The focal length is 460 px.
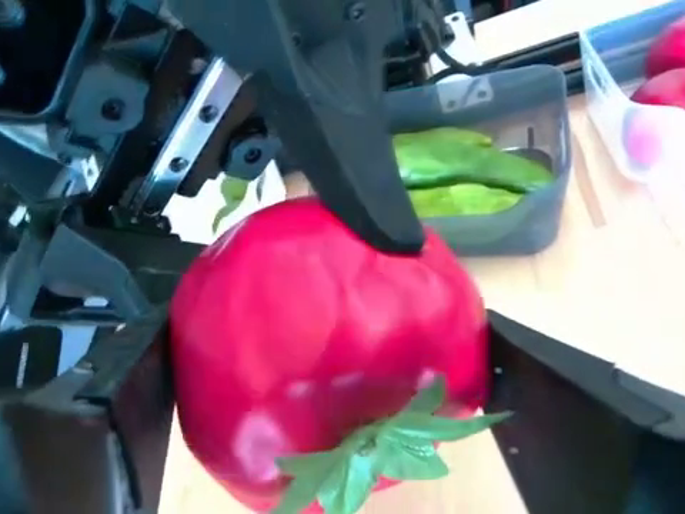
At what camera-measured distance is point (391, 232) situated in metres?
0.091

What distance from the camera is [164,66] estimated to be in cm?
12.8

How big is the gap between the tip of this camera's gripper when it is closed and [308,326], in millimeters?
27

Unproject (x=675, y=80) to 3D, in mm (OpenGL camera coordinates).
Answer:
(237, 126, -355)

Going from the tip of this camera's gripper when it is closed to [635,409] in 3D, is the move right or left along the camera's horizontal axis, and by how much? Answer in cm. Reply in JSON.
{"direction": "right", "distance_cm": 4.4}

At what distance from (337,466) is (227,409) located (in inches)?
0.89

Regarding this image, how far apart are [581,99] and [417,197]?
21.3 cm

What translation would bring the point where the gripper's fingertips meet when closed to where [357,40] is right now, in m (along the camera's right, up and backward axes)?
(0.004, 0.071, -0.004)

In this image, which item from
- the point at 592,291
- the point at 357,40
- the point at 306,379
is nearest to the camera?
the point at 306,379

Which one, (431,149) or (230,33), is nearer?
(230,33)

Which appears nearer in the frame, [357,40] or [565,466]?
[565,466]

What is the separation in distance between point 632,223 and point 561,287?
2.94 inches

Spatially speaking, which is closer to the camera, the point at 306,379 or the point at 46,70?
the point at 306,379

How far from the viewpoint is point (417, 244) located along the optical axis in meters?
0.095

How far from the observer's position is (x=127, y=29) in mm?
122

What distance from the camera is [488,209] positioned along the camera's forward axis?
1.160 ft

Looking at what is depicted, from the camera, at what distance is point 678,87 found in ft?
1.150

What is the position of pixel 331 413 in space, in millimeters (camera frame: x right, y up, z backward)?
(-2, -29, -85)

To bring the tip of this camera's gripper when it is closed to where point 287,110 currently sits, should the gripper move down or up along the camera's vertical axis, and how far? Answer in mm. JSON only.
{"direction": "up", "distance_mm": 47}

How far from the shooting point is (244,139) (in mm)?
166

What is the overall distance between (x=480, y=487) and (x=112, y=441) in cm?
27.9

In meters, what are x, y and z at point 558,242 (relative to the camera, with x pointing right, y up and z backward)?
(0.167, 0.012, -0.377)

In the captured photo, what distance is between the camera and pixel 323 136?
0.287 feet

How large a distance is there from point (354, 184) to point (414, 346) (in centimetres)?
3.2

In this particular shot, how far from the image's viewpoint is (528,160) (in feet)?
1.227

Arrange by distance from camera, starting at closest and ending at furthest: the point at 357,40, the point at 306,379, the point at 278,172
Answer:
the point at 306,379 < the point at 357,40 < the point at 278,172

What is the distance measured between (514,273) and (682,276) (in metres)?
0.103
